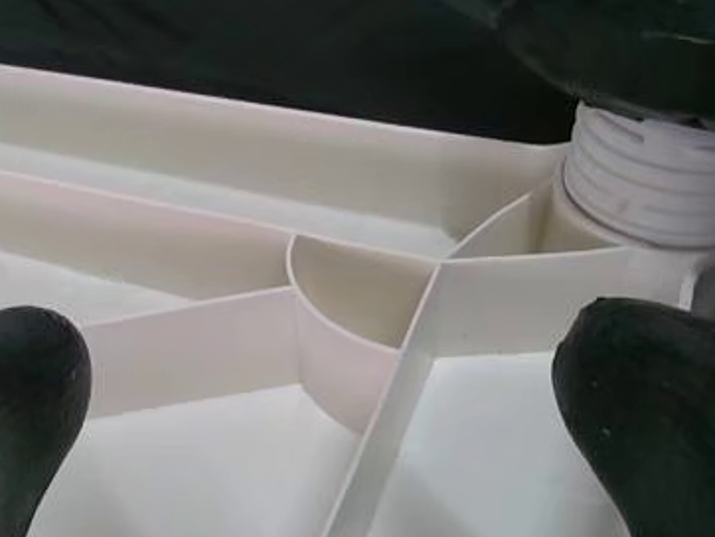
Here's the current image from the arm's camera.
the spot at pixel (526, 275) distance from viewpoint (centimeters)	18.3
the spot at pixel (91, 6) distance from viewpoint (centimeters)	37.8
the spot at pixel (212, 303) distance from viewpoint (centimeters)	18.2
